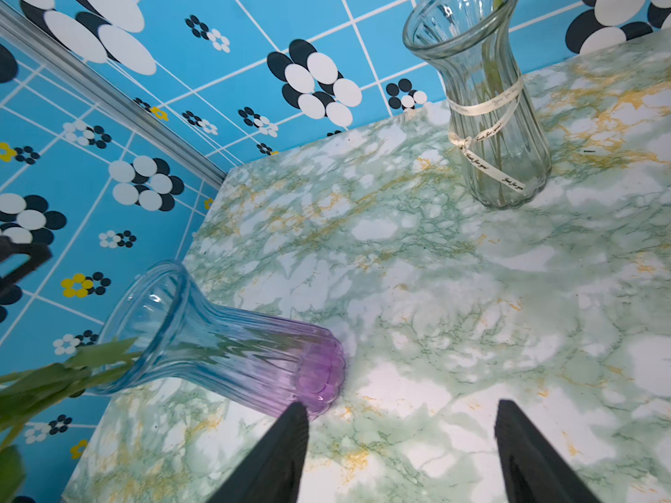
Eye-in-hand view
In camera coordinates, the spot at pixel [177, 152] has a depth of 88cm.
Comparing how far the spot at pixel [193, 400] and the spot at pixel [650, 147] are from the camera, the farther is the spot at pixel [193, 400].
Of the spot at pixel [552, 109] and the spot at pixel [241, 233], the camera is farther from the spot at pixel [241, 233].
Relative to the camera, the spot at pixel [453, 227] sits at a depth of 38cm.
